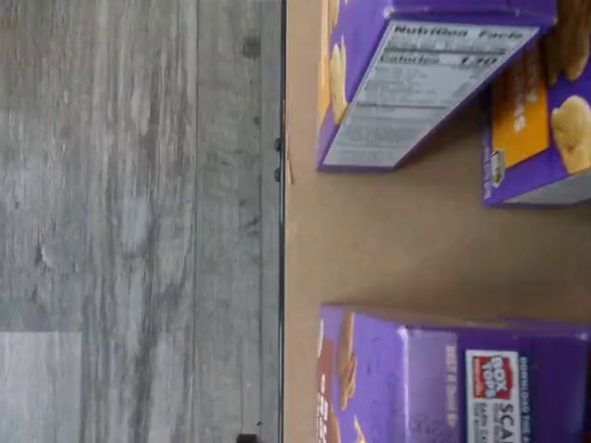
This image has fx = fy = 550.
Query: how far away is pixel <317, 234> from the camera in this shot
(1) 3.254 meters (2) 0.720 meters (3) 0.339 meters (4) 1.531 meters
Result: (3) 0.339 meters
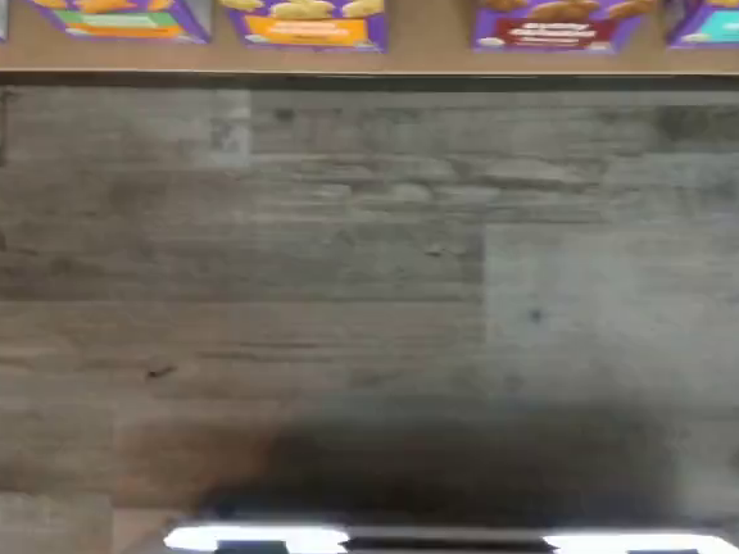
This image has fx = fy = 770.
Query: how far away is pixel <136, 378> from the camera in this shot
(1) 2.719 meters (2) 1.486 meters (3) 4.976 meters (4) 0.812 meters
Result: (4) 0.812 meters
